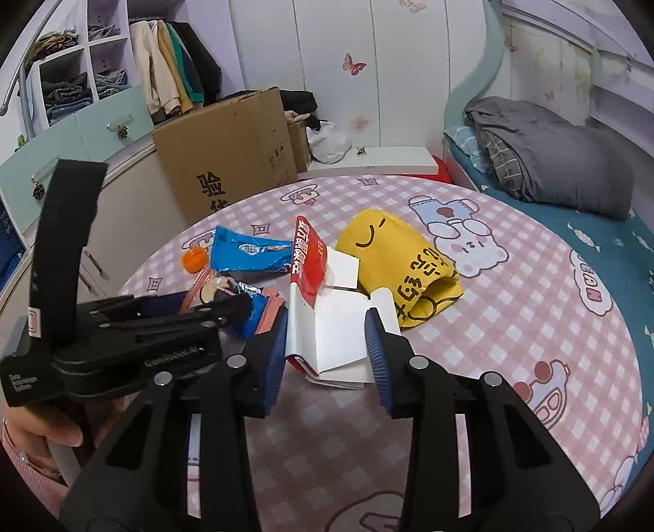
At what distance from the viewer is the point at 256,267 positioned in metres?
0.203

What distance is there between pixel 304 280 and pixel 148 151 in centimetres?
99.7

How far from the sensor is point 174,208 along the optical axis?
0.924 metres

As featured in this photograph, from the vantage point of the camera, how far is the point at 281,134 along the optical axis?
91.0cm

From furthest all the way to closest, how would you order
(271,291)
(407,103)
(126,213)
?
(407,103)
(126,213)
(271,291)

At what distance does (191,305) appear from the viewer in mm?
180

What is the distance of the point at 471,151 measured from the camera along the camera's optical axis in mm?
991

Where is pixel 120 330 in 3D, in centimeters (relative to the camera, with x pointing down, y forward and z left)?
(3.8, 8.8, 10.1)

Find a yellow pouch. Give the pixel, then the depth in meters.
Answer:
(404, 266), 0.155 meters

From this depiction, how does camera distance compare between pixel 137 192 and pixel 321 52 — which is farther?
pixel 321 52

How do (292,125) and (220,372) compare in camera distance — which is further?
(292,125)

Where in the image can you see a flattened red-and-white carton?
[327, 327]

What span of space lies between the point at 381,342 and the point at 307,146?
121.5 centimetres

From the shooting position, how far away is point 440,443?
0.043 meters

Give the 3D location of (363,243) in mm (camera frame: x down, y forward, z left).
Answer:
(-6, 183, -26)

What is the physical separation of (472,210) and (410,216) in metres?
0.079

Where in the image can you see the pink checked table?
(511, 327)

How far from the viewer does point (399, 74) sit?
1.045 m

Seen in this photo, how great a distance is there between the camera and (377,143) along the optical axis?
1.333 meters

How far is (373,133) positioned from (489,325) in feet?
4.456
